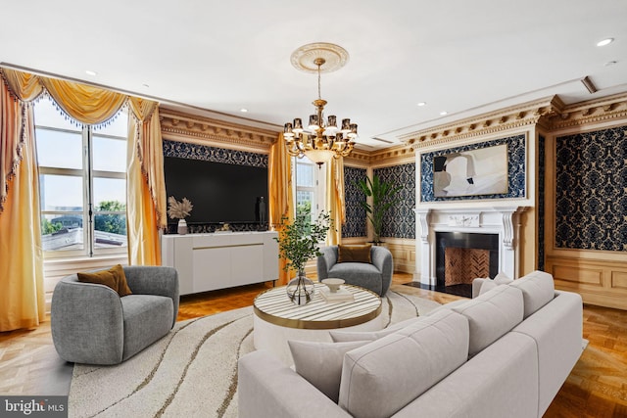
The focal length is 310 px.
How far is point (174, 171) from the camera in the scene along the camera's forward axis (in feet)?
14.9

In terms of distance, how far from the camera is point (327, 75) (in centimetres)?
331

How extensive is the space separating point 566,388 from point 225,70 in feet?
12.7

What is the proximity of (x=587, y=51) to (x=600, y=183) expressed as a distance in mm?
2057

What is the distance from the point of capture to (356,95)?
12.7 ft

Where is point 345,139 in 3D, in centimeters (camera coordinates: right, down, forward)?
(33, -71, 322)

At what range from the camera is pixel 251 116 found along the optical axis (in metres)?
4.68

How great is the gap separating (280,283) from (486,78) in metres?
4.17

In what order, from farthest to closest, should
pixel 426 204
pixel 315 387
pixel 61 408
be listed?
pixel 426 204, pixel 61 408, pixel 315 387

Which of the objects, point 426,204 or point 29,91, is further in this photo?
point 426,204

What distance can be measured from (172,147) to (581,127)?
564 cm

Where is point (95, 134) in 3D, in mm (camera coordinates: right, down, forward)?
(-2829, -966, 4086)

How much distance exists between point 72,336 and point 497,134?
544 centimetres

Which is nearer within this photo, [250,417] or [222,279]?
[250,417]

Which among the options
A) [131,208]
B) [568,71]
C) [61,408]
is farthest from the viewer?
[131,208]

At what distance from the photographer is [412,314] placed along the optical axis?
3.71 m

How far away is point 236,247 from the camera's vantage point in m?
4.70

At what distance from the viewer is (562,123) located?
4.35 m

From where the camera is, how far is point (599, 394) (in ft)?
6.79

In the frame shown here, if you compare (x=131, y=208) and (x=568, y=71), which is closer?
(x=568, y=71)

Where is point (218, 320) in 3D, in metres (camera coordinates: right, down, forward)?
(-1.04, 1.23, 3.46)

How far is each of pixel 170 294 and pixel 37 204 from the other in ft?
6.19

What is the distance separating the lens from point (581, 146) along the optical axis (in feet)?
13.8
